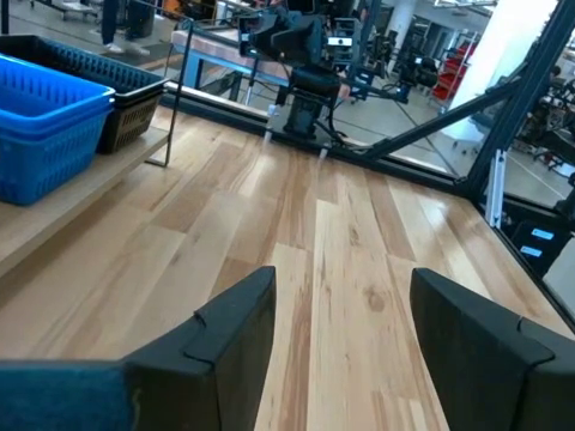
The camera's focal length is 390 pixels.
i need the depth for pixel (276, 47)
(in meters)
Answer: 0.607 meters
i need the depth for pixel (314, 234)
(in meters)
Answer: 0.472 meters
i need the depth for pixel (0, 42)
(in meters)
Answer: 0.400 meters
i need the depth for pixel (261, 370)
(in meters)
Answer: 0.088 meters
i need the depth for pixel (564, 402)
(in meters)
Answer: 0.049 meters
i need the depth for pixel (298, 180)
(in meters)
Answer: 0.603 meters
